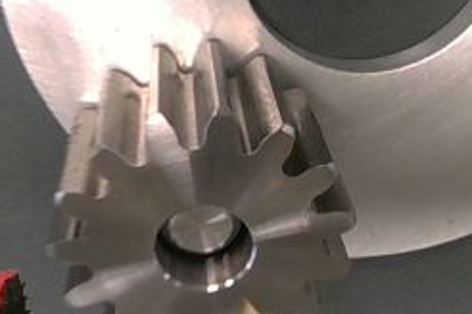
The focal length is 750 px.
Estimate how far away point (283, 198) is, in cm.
12.1
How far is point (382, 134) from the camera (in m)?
0.154
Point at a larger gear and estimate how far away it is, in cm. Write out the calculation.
Location: (204, 211)
Edges: (65, 168), (342, 232)
Size in the image = sqrt((342 - 65)**2 + (232 - 168)**2) = 284 px
Real size ~ 4.8 cm
Depth = focal length * real size / size in the image = 750 * 4.8 / 284 = 12.7 cm
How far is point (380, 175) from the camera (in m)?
0.159
